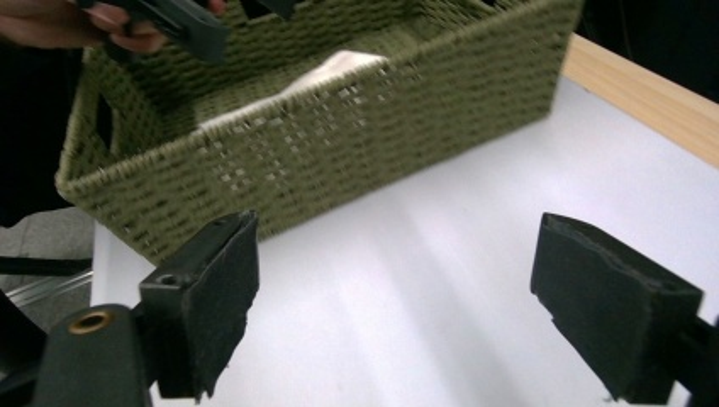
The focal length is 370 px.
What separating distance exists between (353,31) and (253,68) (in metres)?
0.141

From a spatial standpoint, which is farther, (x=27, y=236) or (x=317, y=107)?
(x=27, y=236)

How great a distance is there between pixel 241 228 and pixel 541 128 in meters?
0.338

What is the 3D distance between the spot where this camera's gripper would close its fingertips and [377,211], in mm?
207

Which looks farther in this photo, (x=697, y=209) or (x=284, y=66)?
(x=284, y=66)

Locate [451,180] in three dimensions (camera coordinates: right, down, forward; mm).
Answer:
(82, -20, 326)

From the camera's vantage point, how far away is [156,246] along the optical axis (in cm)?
27.9

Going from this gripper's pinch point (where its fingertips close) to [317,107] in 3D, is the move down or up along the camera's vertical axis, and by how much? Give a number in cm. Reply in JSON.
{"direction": "up", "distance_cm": 7.1}

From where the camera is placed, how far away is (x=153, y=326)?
0.063 m

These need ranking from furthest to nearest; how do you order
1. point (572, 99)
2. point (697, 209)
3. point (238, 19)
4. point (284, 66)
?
1. point (284, 66)
2. point (238, 19)
3. point (572, 99)
4. point (697, 209)

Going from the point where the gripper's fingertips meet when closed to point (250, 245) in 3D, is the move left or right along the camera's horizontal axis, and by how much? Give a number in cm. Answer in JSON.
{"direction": "left", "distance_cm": 3.5}

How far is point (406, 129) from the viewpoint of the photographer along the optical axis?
0.295 meters

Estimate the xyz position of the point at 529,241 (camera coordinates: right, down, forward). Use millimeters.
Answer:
(129, 29, 277)

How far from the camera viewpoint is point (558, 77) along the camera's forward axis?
1.049ft

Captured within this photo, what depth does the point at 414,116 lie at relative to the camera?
0.288m

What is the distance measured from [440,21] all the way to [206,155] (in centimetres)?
36.1

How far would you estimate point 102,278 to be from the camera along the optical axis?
326 millimetres

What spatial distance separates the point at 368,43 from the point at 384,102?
10.38 inches

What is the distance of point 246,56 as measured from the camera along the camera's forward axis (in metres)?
0.455

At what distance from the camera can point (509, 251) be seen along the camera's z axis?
0.902 feet

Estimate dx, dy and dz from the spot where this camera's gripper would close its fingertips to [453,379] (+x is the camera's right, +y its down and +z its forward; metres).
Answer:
(0.050, 0.103, 0.116)

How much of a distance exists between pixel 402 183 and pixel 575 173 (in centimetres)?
14.5

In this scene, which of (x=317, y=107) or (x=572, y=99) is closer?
(x=317, y=107)

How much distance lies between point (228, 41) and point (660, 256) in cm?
46.4

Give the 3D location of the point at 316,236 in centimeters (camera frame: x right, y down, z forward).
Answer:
(-3.6, 2.8, 31.4)

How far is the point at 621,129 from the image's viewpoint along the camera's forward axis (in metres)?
0.329

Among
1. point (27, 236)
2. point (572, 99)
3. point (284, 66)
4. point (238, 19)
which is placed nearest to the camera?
point (572, 99)
